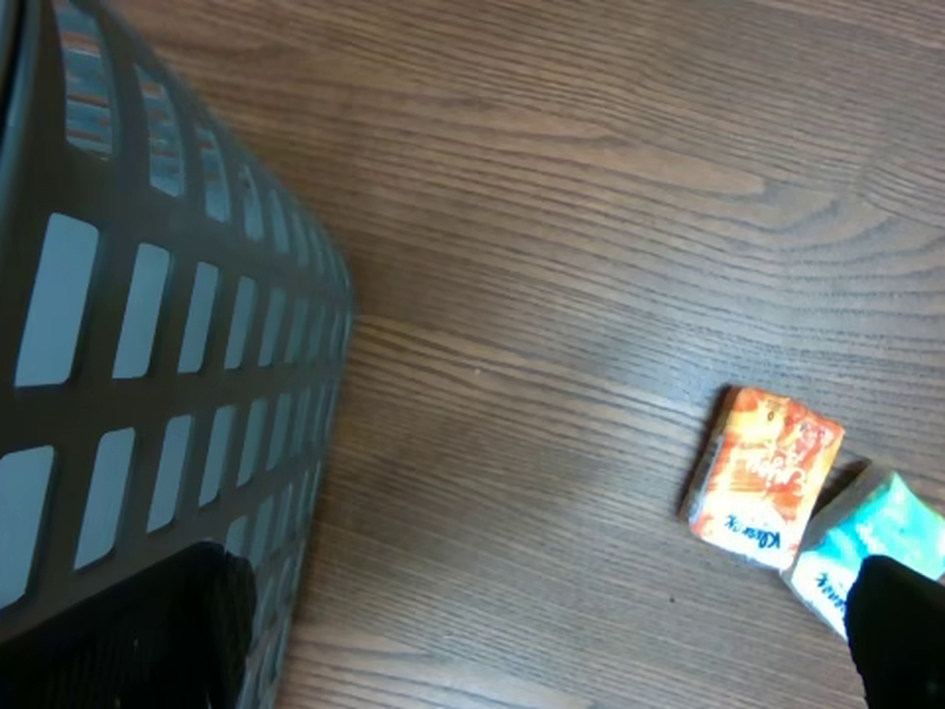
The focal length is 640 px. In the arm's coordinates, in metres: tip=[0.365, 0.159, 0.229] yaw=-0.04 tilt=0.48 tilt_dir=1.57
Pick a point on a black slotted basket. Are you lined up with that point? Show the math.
Black slotted basket: at (136, 292)
Spot straight below the gripper: (550, 435)
Error right in the picture ≈ -0.077 m
Error up in the picture ≈ 0.045 m
Picture right, in the arm's axes = (cos(yaw), sin(yaw)) = (cos(-0.04), sin(-0.04)) = (0.999, -0.040)
Picture up, in the arm's axes = (-sin(yaw), cos(yaw)) = (0.040, 0.999)
Move = error right · picture right + error up · picture up = -0.077 · (0.999, -0.040) + 0.045 · (0.040, 0.999) = (-0.075, 0.048) m
Goal = tip + move = (0.365, 0.159) + (-0.075, 0.048) = (0.290, 0.207) m
Length of the move = √((-0.075)² + 0.048²) = 0.089 m
Lined up (within 0.02 m)? 0.089 ≥ 0.02, so no
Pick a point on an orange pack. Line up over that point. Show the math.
Orange pack: at (770, 453)
Spot straight below the gripper: (550, 435)
Error right in the picture ≈ 0.104 m
Error up in the picture ≈ -0.006 m
Picture right, in the arm's axes = (cos(yaw), sin(yaw)) = (cos(-0.04), sin(-0.04)) = (0.999, -0.040)
Picture up, in the arm's axes = (-sin(yaw), cos(yaw)) = (0.040, 0.999)
Move = error right · picture right + error up · picture up = 0.104 · (0.999, -0.040) + (-0.006) · (0.040, 0.999) = (0.104, -0.010) m
Goal = tip + move = (0.365, 0.159) + (0.104, -0.010) = (0.469, 0.149) m
Length of the move = √(0.104² + (-0.010)²) = 0.104 m
Lined up to begin with (within 0.02 m)? 0.104 ≥ 0.02, so no
